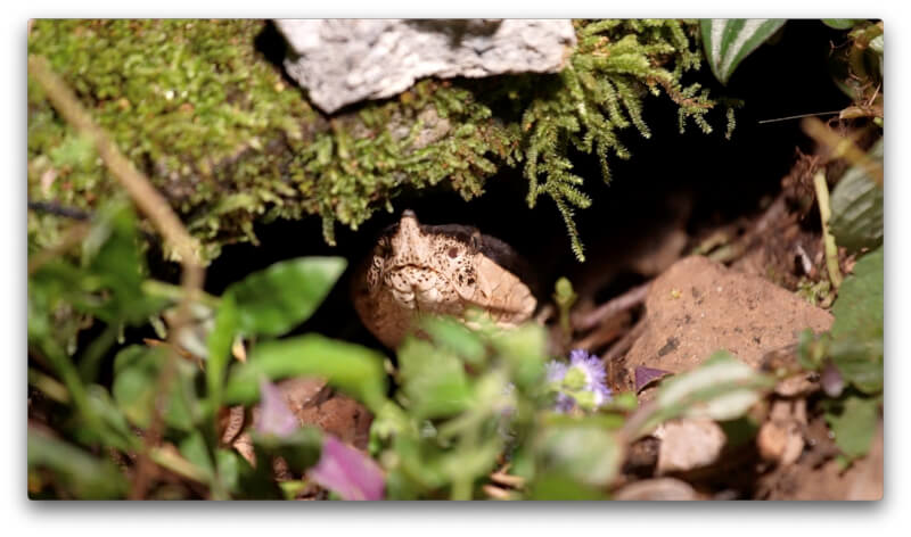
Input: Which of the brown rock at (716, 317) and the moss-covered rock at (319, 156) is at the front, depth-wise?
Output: Going with the moss-covered rock.
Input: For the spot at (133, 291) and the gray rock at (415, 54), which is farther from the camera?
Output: The gray rock at (415, 54) is farther.
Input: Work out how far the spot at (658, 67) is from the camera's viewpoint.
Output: That's 208 millimeters.
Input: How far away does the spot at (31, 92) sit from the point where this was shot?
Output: 185 millimeters.
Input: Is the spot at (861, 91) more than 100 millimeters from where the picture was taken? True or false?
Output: True
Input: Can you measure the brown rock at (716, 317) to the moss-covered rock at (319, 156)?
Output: approx 83 millimeters
